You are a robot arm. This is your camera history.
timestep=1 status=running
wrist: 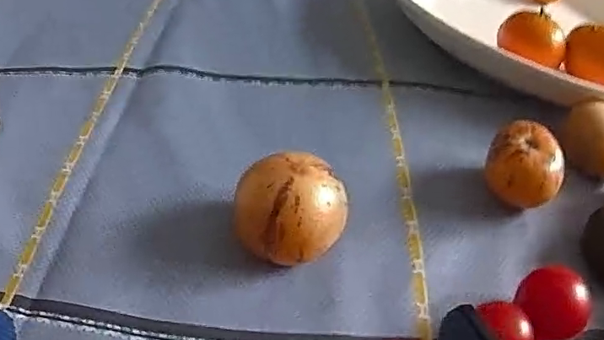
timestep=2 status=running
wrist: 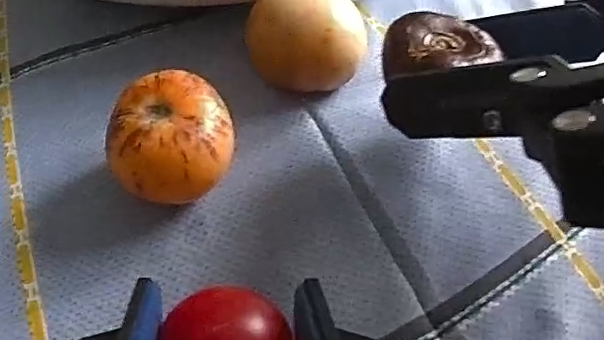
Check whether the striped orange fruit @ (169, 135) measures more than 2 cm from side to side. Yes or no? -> Yes
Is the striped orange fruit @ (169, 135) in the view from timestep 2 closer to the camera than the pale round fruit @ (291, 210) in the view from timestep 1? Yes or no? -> Yes
